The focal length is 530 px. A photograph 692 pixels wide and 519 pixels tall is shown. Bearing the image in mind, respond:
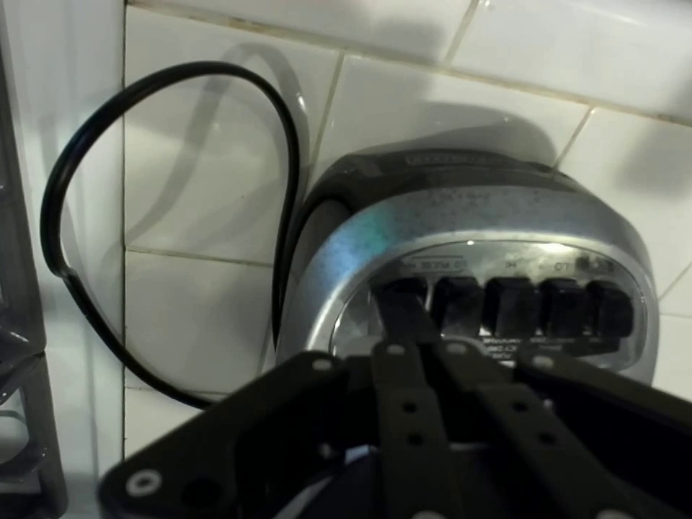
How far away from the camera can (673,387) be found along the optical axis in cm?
39.2

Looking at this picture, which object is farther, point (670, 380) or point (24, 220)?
point (670, 380)

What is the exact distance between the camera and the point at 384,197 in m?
0.18

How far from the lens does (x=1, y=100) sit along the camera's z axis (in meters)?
0.20

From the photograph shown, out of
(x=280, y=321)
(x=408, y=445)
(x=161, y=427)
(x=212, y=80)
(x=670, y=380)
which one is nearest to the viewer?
(x=408, y=445)

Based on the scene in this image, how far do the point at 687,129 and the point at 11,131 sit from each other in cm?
29.3

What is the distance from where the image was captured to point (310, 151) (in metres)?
0.23

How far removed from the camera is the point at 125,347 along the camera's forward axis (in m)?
0.30

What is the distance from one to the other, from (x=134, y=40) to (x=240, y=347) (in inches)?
7.09

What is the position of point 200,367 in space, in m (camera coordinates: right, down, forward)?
(-0.089, 0.067, 0.319)

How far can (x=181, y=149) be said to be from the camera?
0.22 meters

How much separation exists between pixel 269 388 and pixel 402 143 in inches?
6.03

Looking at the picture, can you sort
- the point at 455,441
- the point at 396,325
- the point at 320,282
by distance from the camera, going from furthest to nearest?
the point at 320,282
the point at 396,325
the point at 455,441

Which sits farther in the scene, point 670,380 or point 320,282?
point 670,380

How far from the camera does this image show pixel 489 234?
6.95 inches

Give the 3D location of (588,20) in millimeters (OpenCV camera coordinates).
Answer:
(92, -92, 211)

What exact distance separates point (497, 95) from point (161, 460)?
196 millimetres

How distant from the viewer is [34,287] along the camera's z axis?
0.27 m

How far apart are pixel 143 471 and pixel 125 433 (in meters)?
0.32

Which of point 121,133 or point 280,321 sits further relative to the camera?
point 280,321

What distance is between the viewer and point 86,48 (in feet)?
0.62

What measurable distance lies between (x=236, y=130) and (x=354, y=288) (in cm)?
9.3

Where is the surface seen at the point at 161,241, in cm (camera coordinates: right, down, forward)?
(-9.0, -0.9, 25.2)
